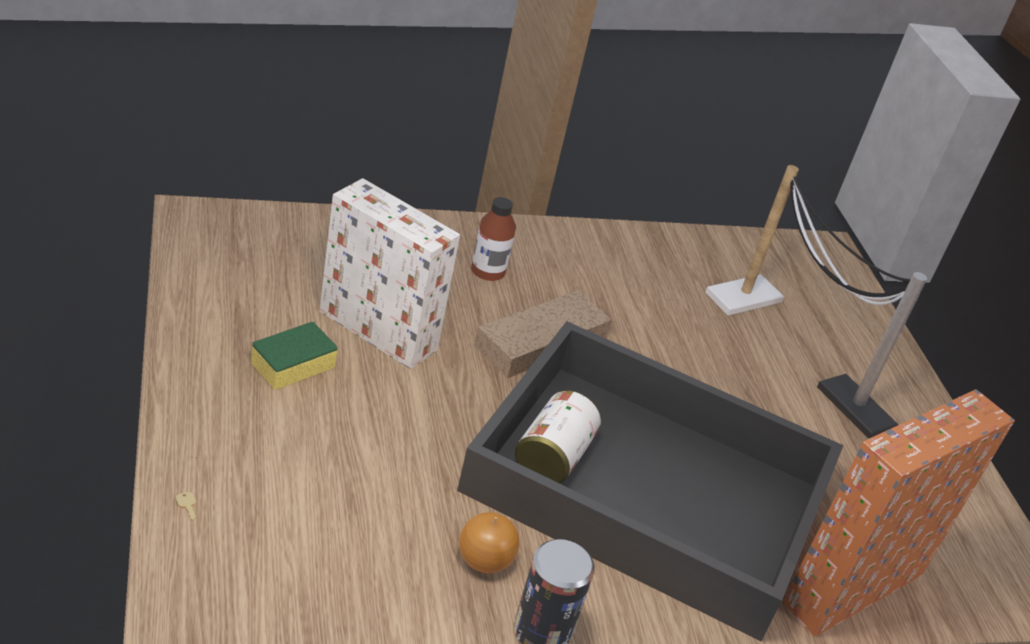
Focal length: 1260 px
depth at the box at column 895, row 509 ... 1.3 m
the point at column 528, row 406 to the box at column 895, row 509 straight line ... 0.5 m
viewer distance to the can at column 559, row 435 ... 1.5 m
spatial distance the can at column 559, row 435 to the point at column 578, row 285 ... 0.4 m
the point at column 512, row 440 depth ... 1.6 m
